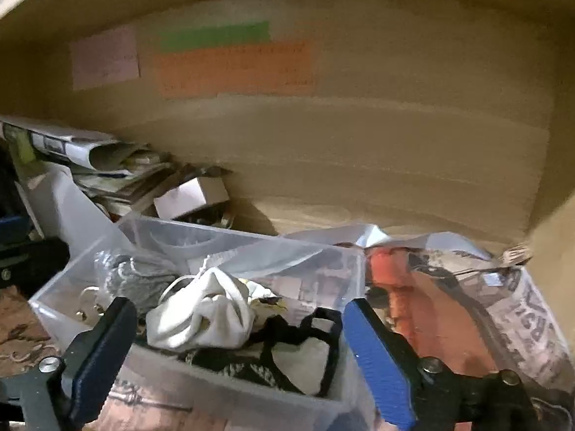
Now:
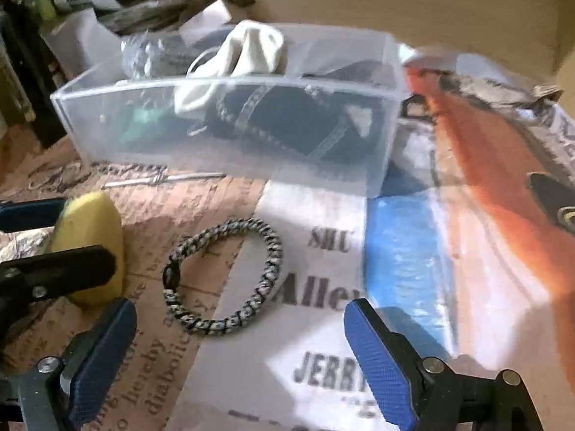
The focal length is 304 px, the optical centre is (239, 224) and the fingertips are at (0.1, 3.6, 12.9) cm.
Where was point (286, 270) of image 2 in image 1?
out of view
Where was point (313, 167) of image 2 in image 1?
[268, 408]
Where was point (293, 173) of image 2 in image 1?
[250, 413]
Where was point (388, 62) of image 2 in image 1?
[353, 280]
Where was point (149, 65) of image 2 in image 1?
[122, 288]
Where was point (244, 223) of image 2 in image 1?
out of view
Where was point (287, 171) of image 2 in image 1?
[245, 410]
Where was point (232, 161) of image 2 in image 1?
[199, 394]
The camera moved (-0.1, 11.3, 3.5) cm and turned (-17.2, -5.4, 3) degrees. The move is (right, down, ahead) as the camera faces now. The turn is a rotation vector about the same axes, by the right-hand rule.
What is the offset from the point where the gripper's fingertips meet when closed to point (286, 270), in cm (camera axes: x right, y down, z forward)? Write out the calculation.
Match in image 1: out of view, so can't triangulate
Depth by eye ~ 14.5 cm
Right of the camera = (x - centre x) * depth / focal length = (286 - 239) * 14.5 / 304 = 2.2 cm
Down from the camera = (y - centre y) * depth / focal length = (270 - 224) * 14.5 / 304 = 2.2 cm
Offset = (right, down, depth) - fingertips = (2.2, 2.2, 14.5) - (0.1, 3.6, 12.9) = (2.1, -1.4, 1.6) cm
Between the fingers? no
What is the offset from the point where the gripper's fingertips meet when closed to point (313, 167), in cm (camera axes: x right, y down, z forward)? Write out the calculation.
Match in image 1: (268, 408)
Lens distortion: too large to triangulate
Depth by eye ~ 17.5 cm
Right of the camera ~ 4.4 cm
Down from the camera ~ -3.4 cm
Offset = (right, down, depth) - fingertips = (4.4, -3.4, 17.5) - (0.1, 3.6, 12.9) = (4.3, -7.0, 4.6) cm
Between the fingers? no
